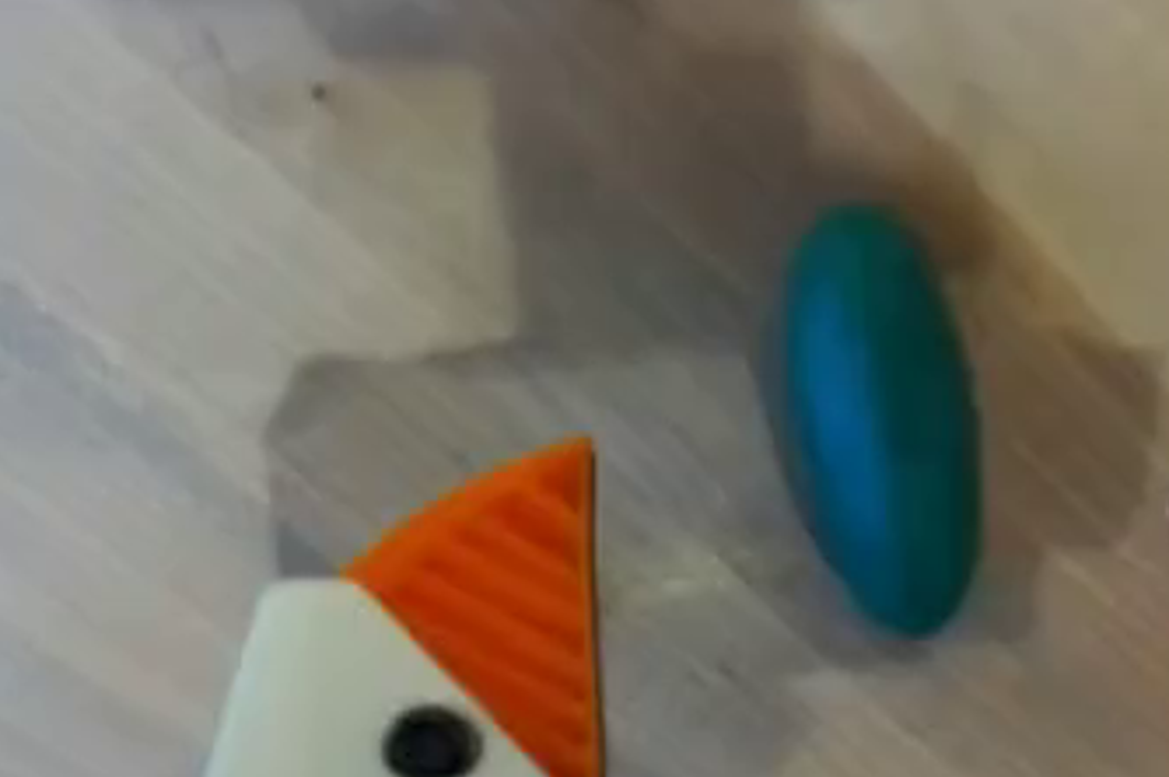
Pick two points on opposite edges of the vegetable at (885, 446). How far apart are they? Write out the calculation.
Actual size: about 8.3 cm
Endpoints: (812, 226), (944, 621)
Size in pixels = sqrt((944 - 812)^2 + (621 - 226)^2) = 416 px
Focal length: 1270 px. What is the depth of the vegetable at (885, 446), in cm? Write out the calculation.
Distance from the camera = focal length * actual size / size in pixels = 1270 * 8.3 / 416 = 25.3 cm
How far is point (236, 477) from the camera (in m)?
0.246
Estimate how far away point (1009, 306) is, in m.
0.262
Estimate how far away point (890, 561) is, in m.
0.244
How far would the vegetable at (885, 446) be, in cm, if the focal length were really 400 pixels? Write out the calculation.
Distance from the camera = focal length * actual size / size in pixels = 400 * 8.3 / 416 = 8.0 cm
